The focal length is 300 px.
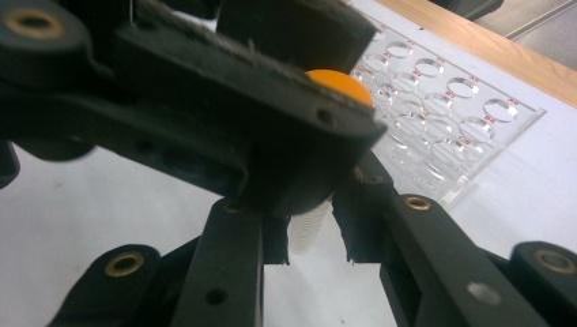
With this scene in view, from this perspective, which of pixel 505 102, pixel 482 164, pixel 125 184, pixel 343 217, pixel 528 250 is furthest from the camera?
pixel 125 184

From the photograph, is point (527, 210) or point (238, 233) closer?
point (238, 233)

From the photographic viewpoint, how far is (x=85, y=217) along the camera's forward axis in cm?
19.8

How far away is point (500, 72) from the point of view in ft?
0.962

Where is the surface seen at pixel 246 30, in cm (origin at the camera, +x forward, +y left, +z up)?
(8.2, 1.1, 3.7)

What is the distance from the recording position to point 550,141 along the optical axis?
24.1 centimetres

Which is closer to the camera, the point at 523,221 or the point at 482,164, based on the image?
the point at 482,164

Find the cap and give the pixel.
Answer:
(340, 82)

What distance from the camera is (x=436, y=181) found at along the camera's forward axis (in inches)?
5.60

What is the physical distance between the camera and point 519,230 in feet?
0.639

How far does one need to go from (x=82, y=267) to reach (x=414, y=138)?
0.207 metres

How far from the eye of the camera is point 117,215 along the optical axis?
0.199 metres

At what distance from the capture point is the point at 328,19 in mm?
75

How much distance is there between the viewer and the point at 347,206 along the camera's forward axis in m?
0.098

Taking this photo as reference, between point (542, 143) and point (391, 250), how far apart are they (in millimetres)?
238

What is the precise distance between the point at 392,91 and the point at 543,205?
0.143 metres

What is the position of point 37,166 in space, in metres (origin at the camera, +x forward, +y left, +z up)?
(0.222, 0.190, -0.002)

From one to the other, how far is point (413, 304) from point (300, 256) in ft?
0.370
